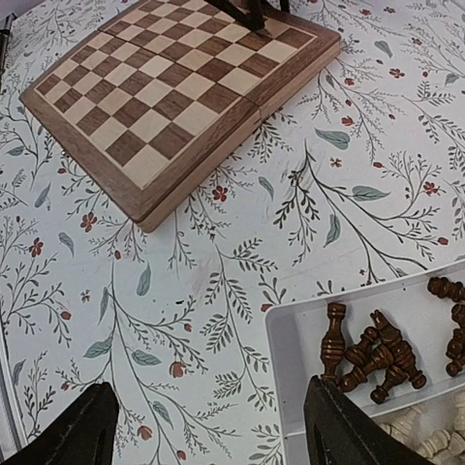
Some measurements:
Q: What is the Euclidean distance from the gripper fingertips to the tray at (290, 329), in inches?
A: 5.4 in
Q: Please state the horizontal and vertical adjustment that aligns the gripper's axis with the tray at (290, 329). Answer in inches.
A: 2.3 in to the right, 2.7 in down
